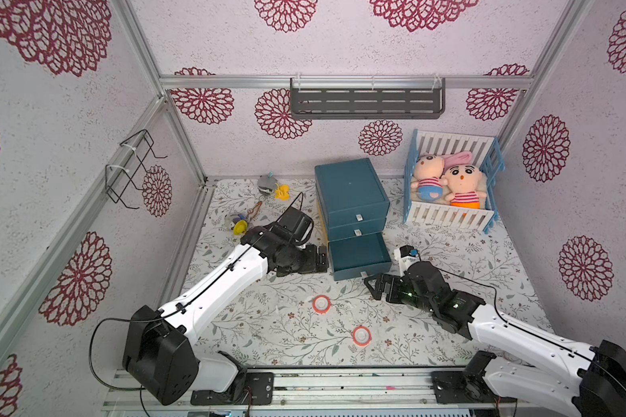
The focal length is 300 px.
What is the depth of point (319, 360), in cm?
80.0
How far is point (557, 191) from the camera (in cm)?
89.2
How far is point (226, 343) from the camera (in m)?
0.832
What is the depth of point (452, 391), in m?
0.744
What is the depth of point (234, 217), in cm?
104.0
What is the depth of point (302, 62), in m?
0.923
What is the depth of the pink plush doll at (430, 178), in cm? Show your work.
Real size: about 16.6 cm
Endpoints: (425, 200), (434, 156)
Size in the image = sqrt((434 - 425)^2 + (200 - 156)^2) = 45 px
Distance = focal length * real size / size in the image = 300 * 16.6 / 45 = 110.7 cm
